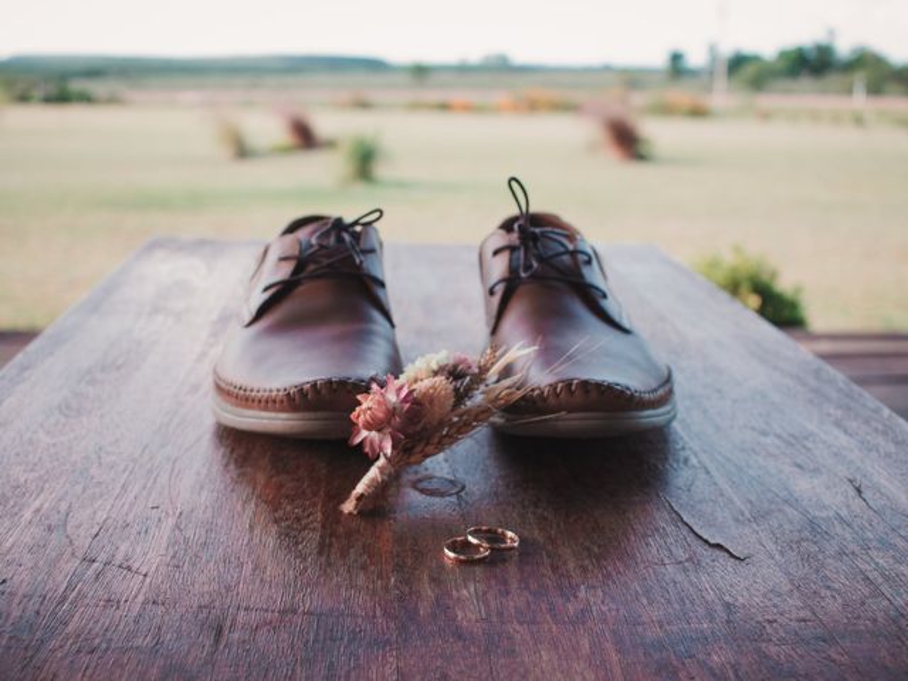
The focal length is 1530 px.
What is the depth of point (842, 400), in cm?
99.4
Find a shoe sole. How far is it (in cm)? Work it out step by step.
Position in the image: (586, 423)
Endpoints: (495, 429), (674, 416)
Span in the image = √((674 − 495)² + (429 − 416)²) = 179 px
Physical span ≈ 10.2 cm
Depth = focal length × physical span / span in the image = 1530 × 10.2 / 179 = 87.2 cm
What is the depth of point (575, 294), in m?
1.008
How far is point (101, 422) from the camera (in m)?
0.935
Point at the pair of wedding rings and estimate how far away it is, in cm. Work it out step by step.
Position in the image: (480, 544)
Endpoints: (444, 552), (518, 536)
Span in the image = √((518 − 444)² + (552 − 536)²) = 76 px
Physical span ≈ 3.8 cm
Depth = focal length × physical span / span in the image = 1530 × 3.8 / 76 = 76.5 cm
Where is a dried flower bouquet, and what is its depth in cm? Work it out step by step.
Position in the image: (429, 412)
Endpoints: (341, 507), (534, 348)
Span in the image = √((534 − 341)² + (507 − 348)²) = 250 px
Physical span ≈ 12.9 cm
Depth = focal length × physical span / span in the image = 1530 × 12.9 / 250 = 78.9 cm
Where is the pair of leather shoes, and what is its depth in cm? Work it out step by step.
Position in the image: (355, 331)
Endpoints: (236, 331), (649, 348)
Span in the image = √((649 − 236)² + (348 − 331)²) = 413 px
Physical span ≈ 25.6 cm
Depth = focal length × physical span / span in the image = 1530 × 25.6 / 413 = 94.8 cm
